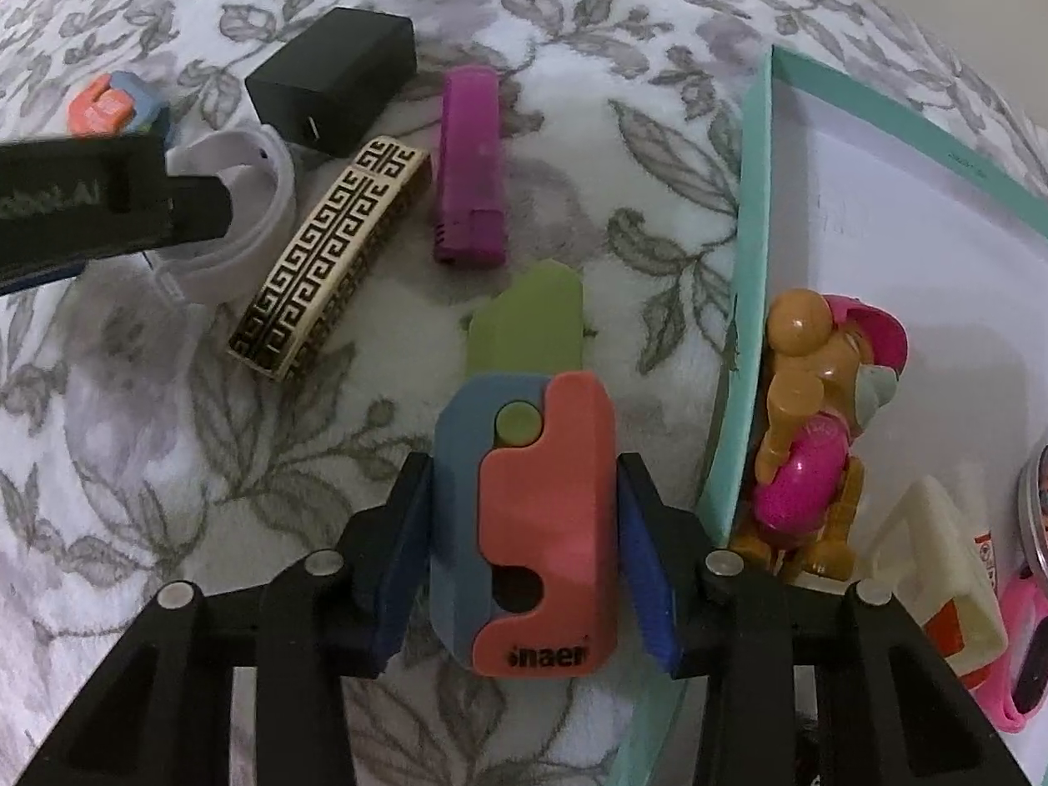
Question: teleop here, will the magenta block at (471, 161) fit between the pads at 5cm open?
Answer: Yes

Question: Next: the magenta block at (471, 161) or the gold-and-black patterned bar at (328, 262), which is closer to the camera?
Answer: It's the gold-and-black patterned bar.

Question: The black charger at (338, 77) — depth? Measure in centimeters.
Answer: That's 13.6cm.

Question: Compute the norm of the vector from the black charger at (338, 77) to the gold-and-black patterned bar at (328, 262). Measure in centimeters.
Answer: 6.0cm

